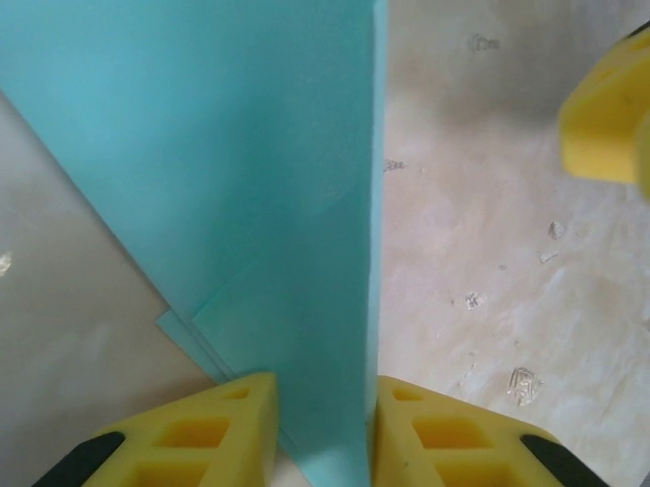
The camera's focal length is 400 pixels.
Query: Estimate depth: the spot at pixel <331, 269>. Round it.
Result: 0.10 meters
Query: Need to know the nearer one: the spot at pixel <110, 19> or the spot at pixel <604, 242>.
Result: The spot at pixel <110, 19>
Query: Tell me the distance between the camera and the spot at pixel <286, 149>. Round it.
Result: 0.09 meters
